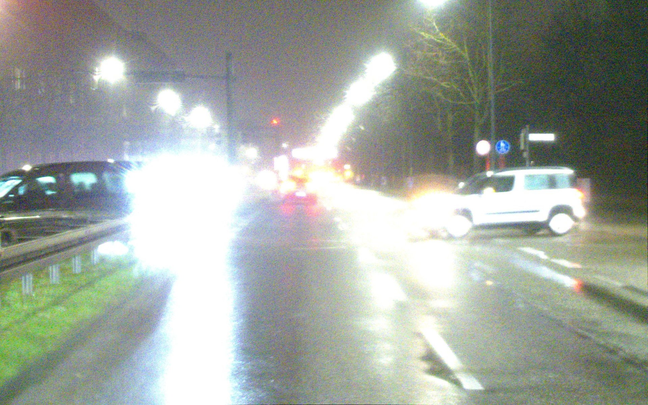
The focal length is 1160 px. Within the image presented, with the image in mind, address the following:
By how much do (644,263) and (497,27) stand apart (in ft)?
123

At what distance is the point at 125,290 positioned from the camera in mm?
13762

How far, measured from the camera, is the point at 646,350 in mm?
10440

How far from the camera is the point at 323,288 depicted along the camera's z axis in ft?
53.6

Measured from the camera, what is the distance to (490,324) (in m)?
12.1

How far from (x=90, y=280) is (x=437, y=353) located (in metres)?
5.27

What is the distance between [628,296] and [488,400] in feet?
25.2

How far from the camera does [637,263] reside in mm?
19737

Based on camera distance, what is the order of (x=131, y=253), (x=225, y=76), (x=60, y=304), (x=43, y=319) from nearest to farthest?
(x=43, y=319) < (x=60, y=304) < (x=131, y=253) < (x=225, y=76)

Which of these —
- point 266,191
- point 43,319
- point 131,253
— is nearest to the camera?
point 43,319

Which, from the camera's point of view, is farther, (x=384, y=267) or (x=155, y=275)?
(x=384, y=267)

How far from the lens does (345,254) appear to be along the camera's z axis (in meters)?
22.0

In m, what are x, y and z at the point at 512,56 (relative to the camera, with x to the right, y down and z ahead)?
(9.59, -7.10, 58.29)

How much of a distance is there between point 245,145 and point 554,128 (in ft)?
41.4

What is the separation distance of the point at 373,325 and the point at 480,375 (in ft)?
9.08

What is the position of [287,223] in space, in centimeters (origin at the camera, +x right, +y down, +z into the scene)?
(-125, 92, 4235)

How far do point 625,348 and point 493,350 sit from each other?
1.23 metres

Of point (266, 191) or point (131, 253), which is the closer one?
point (131, 253)

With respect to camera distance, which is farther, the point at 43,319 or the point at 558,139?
the point at 558,139

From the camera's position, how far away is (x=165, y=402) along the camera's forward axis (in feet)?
26.2

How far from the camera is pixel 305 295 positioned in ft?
48.9

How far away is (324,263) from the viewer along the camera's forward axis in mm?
19928

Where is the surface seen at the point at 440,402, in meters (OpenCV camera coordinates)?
(0.83, 1.42, 8.11)
